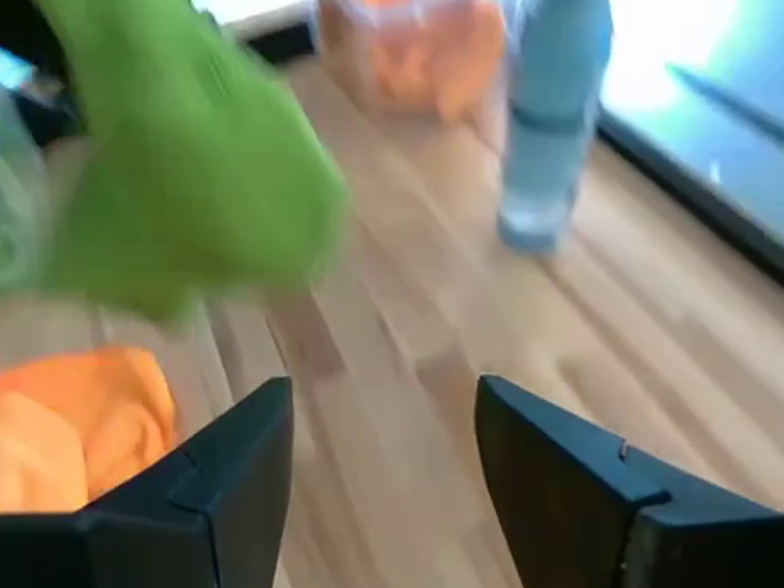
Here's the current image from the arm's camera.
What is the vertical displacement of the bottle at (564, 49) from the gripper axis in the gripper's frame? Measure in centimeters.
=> up: 8.4
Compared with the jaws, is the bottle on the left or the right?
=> right
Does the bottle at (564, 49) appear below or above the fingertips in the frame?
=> Above.
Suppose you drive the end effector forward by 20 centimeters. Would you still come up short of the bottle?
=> Yes.
